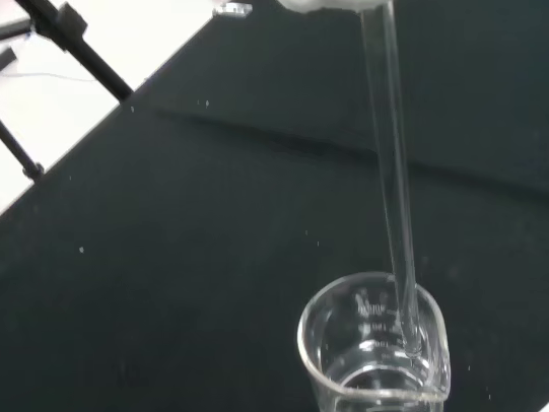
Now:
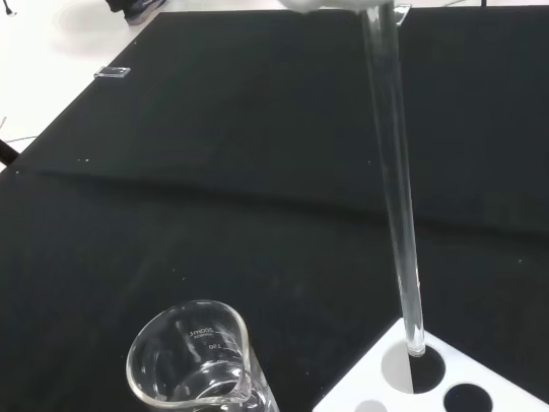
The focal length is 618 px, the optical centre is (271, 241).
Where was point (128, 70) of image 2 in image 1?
[250, 8]
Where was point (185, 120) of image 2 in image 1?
[315, 68]
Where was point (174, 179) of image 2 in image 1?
[304, 132]
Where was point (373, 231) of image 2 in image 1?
[545, 214]
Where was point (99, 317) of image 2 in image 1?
[225, 274]
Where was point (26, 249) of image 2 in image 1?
[144, 191]
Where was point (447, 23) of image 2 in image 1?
out of view
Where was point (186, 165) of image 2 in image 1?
[317, 119]
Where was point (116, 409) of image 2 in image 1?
[247, 377]
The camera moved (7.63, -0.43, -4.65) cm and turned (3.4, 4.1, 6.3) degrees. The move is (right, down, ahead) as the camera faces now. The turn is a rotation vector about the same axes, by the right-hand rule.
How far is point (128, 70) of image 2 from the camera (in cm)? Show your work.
Same point in image 1: (250, 8)
Lens distortion: small
Without the rotation = (250, 8) rotated by (-3.4, -4.1, -6.3) degrees = (183, 54)
Disparity in x = 183 − 128 = 55 px
Pixels from centre = 183 − 271 = -88 px
Depth = (focal length × move right − pixels from centre × move ahead) / disparity = (618 × 7.63 − (-88) × (-4.65)) / 55 = (4715.34 − 409.2) / 55 = 4306.14 / 55 = 78.3 cm
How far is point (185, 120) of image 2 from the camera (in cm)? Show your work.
Same point in image 1: (315, 68)
Lens distortion: small
Without the rotation = (315, 68) rotated by (-3.4, -4.1, -6.3) degrees = (254, 106)
Disparity in x = 254 − 185 = 69 px
Pixels from centre = 254 − 271 = -17 px
Depth = (focal length × move right − pixels from centre × move ahead) / disparity = (618 × 7.63 − (-17) × (-4.65)) / 69 = (4715.34 − 79.05) / 69 = 4636.29 / 69 = 67.2 cm
